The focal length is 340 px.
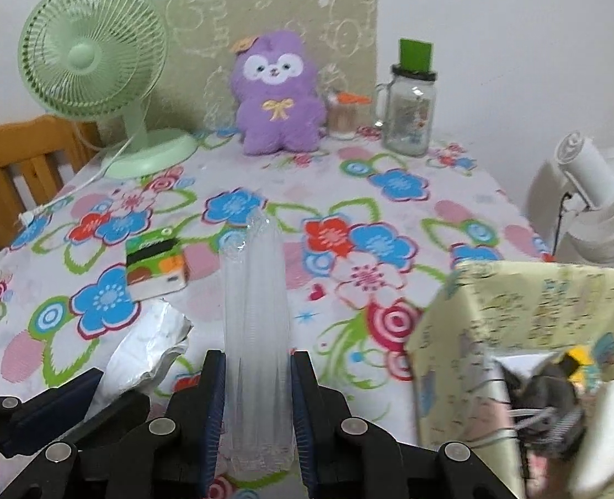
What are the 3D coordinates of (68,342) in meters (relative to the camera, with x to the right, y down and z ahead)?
(-0.204, 0.078, 0.232)

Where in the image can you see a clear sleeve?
[257,340]

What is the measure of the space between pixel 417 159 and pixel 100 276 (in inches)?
18.61

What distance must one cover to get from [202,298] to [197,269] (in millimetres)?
38

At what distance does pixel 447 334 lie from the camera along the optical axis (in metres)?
0.168

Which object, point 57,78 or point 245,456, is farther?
point 57,78

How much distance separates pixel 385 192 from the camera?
421 millimetres

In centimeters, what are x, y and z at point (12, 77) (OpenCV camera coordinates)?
(-60.6, -39.8, 45.2)

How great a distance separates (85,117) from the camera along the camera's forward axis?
37.2cm

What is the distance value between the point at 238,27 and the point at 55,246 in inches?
18.16

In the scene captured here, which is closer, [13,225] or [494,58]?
[494,58]

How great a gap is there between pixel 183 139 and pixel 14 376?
444 mm

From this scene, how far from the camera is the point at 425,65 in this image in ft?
1.410

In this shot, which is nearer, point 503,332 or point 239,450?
point 239,450

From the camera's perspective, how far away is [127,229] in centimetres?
35.9

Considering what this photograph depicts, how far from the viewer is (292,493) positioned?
16.1cm

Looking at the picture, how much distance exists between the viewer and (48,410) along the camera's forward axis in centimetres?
8.5

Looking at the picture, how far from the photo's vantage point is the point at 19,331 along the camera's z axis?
0.234 meters
